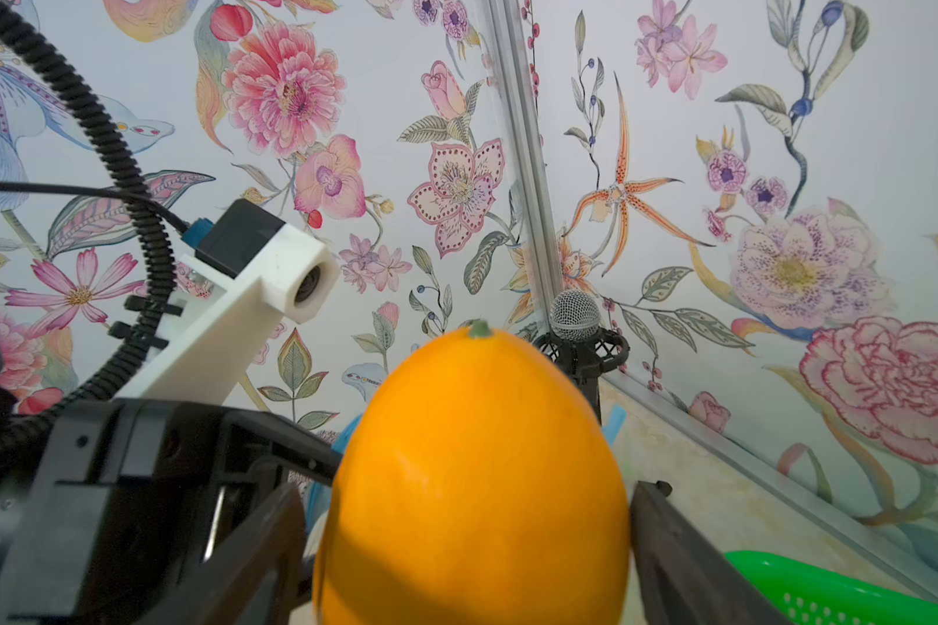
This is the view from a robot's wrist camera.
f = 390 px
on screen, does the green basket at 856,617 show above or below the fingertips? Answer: below
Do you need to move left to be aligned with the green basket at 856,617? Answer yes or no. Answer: no
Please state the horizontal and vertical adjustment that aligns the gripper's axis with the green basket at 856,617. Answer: right by 10.0 inches, then down by 8.2 inches
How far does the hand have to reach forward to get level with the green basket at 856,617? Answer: approx. 3.2 inches
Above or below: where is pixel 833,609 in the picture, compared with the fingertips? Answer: below
